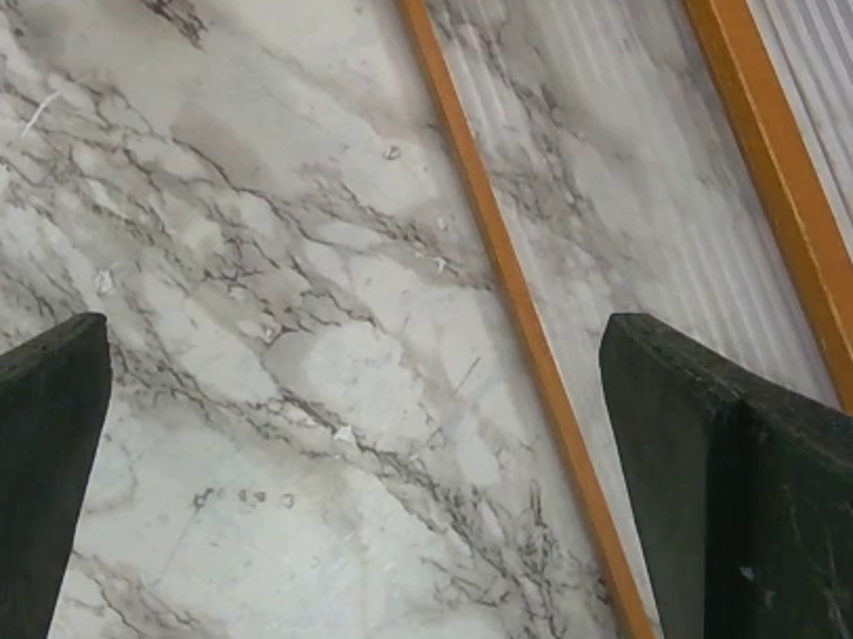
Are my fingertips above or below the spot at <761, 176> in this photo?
below

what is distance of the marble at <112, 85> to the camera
36.8 centimetres

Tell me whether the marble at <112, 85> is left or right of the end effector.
left

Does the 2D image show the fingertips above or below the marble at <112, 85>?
below

